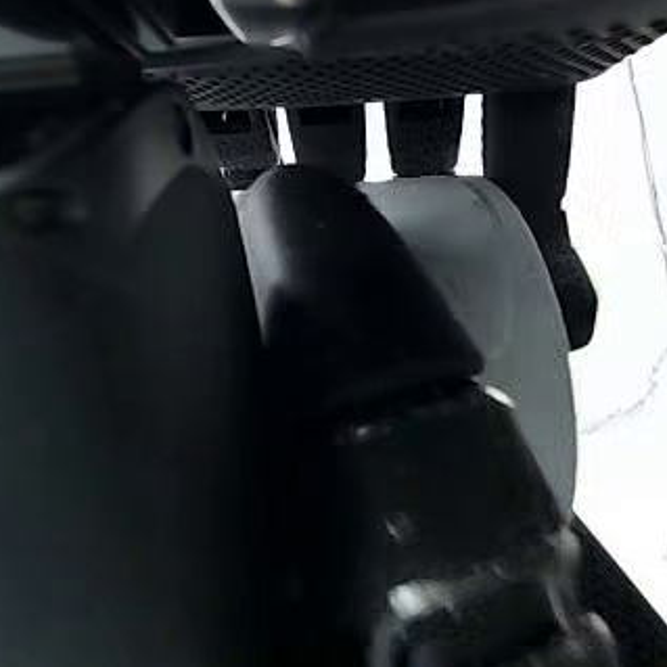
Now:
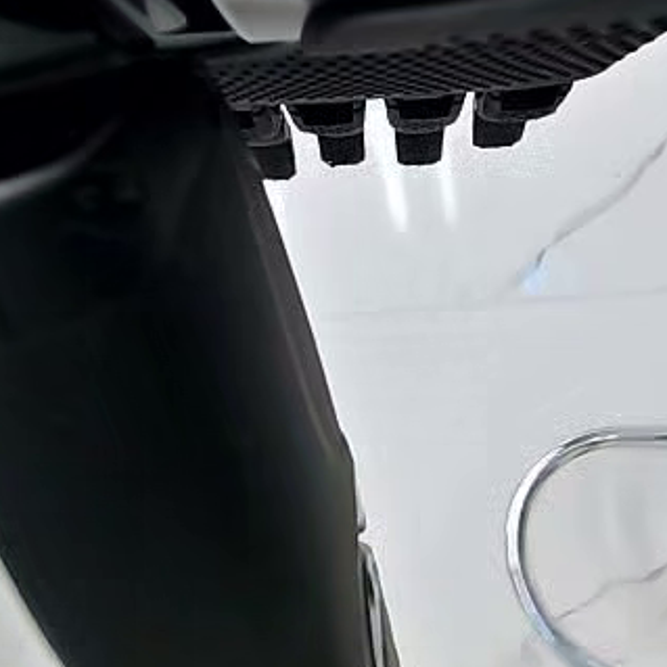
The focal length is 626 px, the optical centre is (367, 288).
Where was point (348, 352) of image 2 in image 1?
hidden
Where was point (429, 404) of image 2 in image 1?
out of view
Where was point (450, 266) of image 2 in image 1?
hidden
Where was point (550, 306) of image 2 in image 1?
hidden
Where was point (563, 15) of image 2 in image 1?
on the gripper
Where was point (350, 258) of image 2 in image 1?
hidden
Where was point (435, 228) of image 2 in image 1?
hidden
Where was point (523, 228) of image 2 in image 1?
hidden
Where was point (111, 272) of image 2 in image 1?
on the gripper
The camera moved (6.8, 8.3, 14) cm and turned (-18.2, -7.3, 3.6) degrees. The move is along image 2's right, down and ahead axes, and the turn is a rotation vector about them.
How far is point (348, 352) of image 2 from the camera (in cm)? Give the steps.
Same point in image 1: hidden, so can't triangulate
Depth by eye ≈ 82.1 cm
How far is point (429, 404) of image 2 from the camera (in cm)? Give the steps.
Same point in image 1: out of view, so can't triangulate
Depth by eye ≈ 78.3 cm
